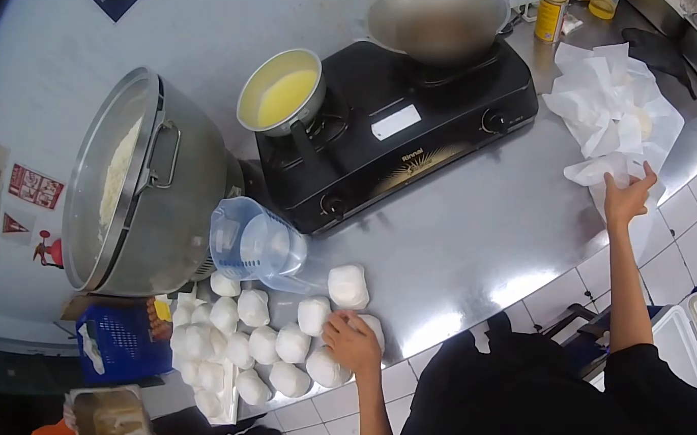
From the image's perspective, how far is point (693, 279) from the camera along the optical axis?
75.1 centimetres

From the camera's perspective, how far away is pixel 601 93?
43.4 cm

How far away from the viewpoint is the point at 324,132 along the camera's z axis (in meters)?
0.63

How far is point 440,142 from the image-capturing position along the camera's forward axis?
0.55m

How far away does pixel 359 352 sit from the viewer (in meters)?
0.50

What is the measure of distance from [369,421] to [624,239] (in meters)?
0.49

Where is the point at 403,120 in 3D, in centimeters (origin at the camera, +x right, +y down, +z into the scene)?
(9.6, -18.0, 55.3)

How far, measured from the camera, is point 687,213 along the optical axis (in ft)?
2.73

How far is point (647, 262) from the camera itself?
36.70 inches

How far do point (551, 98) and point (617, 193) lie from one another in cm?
26.0

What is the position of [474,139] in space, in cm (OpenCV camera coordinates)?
(23.6, -15.4, 55.3)

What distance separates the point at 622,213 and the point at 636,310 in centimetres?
16.4

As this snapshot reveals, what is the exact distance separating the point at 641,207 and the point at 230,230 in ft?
2.73

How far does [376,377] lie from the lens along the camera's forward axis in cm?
46.7

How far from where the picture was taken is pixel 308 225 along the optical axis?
0.64 m

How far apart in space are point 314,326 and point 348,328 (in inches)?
3.09

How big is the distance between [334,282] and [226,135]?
641mm

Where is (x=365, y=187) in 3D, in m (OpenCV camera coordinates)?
(0.032, -0.056, 0.588)
